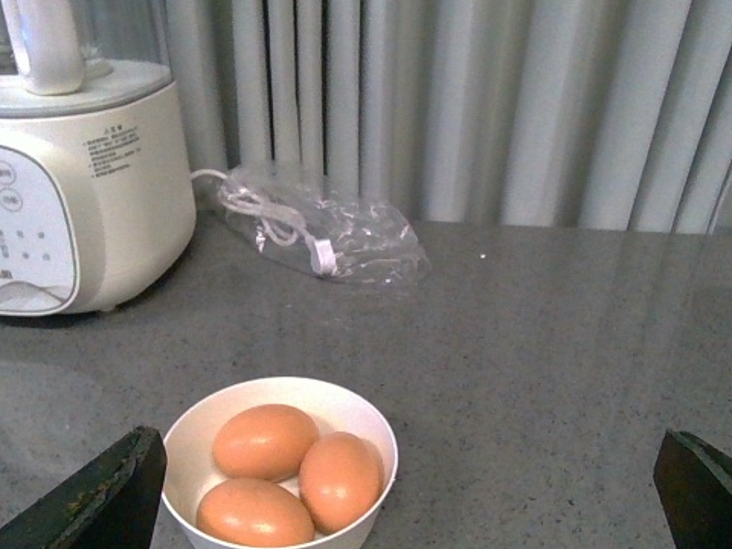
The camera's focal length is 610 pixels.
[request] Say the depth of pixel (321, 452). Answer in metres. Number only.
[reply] 0.303
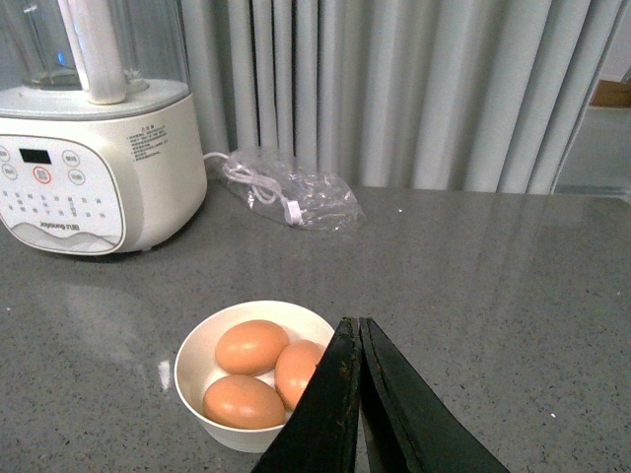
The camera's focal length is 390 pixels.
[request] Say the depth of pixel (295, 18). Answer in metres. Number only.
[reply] 0.558
